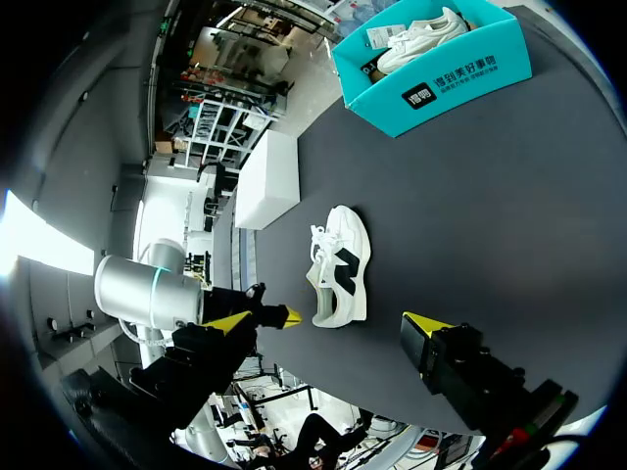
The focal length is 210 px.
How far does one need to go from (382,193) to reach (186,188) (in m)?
5.092

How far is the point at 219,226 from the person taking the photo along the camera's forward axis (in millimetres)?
2090

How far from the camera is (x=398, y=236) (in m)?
0.417

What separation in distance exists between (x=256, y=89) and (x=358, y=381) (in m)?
4.090

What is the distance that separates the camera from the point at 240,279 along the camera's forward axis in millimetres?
1338

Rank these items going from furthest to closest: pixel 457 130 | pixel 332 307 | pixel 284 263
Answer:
pixel 284 263 > pixel 332 307 > pixel 457 130

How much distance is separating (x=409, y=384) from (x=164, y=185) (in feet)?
18.003

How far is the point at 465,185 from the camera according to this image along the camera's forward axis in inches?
11.92

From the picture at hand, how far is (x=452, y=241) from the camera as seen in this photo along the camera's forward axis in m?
0.324

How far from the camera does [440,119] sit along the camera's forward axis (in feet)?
1.092

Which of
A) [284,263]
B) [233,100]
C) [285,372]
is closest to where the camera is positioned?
[284,263]

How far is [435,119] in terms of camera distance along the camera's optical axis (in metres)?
0.341

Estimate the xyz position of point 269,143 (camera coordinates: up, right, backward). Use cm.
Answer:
(36.6, -21.8, -68.9)

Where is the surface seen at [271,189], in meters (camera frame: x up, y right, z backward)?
(0.173, -0.188, -0.657)

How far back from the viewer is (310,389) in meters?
1.791

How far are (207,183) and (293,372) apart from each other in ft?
12.080

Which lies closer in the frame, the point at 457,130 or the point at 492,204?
the point at 492,204

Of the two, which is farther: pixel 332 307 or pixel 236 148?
pixel 236 148

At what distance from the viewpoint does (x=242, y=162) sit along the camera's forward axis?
13.954ft

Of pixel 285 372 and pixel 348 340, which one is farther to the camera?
pixel 285 372

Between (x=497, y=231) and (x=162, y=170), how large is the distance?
5713 mm

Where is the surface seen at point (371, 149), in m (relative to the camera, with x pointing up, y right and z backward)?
(0.235, 0.112, -0.483)

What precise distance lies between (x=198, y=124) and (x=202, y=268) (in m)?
2.772
